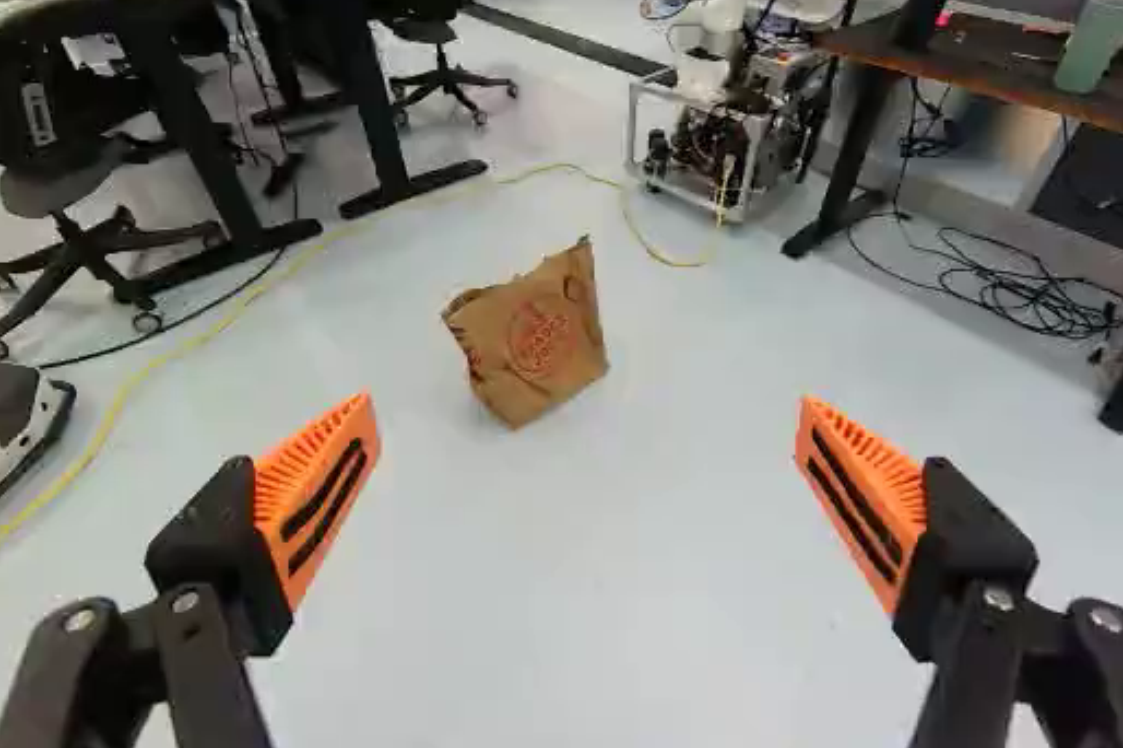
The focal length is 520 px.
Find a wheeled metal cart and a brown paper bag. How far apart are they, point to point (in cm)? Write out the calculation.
Wheeled metal cart: pixel (708, 152), depth ~ 178.0 cm
Brown paper bag: pixel (534, 333), depth ~ 115.6 cm
Difference across the image ~ 78.3 cm
Depth difference = 178.0 - 115.6 = 62.4 cm
Straight-line distance = sqrt(difference across the image**2 + depth difference**2) = sqrt(78.3**2 + 62.4**2) = 100.1 cm
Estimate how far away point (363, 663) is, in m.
0.843
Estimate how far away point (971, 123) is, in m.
1.632
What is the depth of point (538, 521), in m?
1.029
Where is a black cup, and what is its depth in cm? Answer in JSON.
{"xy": [929, 9], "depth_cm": 118.5}
